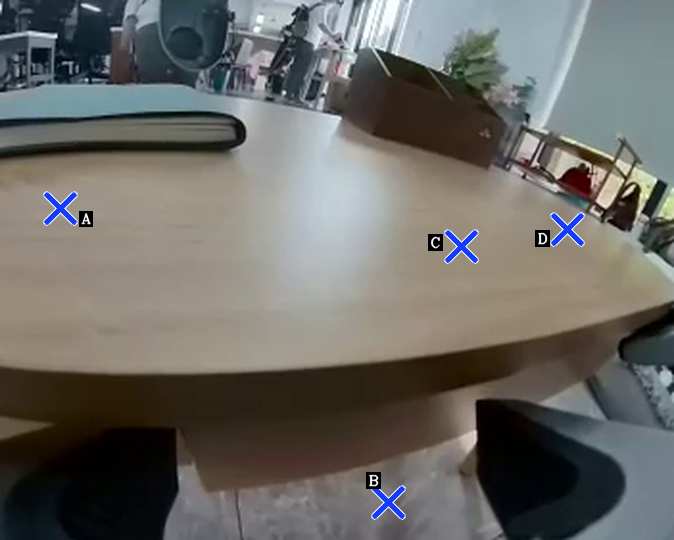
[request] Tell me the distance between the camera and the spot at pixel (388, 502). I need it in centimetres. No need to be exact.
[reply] 38 cm
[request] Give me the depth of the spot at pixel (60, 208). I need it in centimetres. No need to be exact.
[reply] 5 cm
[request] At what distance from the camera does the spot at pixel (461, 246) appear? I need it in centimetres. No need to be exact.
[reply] 10 cm
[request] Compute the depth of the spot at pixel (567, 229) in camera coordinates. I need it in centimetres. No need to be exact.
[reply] 18 cm
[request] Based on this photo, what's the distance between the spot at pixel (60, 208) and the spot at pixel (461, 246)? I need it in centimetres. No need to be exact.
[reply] 12 cm
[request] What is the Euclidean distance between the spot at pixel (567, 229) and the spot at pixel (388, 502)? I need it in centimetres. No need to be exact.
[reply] 45 cm
